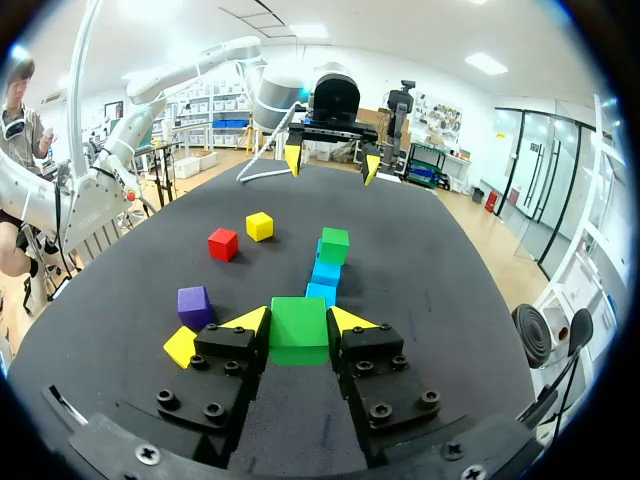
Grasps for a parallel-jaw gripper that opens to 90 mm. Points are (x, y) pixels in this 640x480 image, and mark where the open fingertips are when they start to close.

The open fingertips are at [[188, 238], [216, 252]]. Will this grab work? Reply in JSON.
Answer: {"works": false, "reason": "finger_hits_object"}

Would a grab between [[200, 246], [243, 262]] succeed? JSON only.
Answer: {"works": true}

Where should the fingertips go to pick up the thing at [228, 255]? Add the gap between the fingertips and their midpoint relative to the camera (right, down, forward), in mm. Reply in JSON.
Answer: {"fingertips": [[204, 244], [246, 255]], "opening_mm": 69, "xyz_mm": [-112, 24, 274]}

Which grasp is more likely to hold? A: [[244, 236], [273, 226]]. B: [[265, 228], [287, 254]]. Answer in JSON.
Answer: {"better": "A", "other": "finger_hits_object"}

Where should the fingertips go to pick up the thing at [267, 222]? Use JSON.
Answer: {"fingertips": [[243, 222], [274, 242]]}

